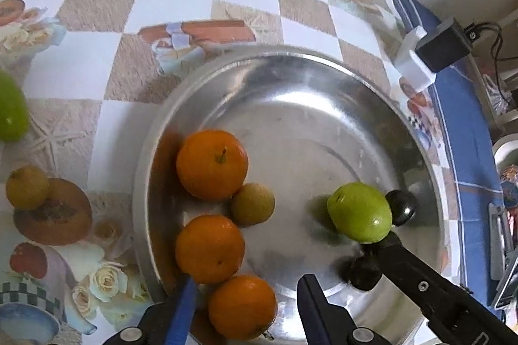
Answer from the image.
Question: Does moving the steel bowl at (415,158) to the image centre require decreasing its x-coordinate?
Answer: Yes

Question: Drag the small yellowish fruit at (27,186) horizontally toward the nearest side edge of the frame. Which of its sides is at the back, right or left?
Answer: Right

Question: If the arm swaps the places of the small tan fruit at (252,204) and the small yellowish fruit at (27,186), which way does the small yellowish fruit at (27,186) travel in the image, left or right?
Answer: Right

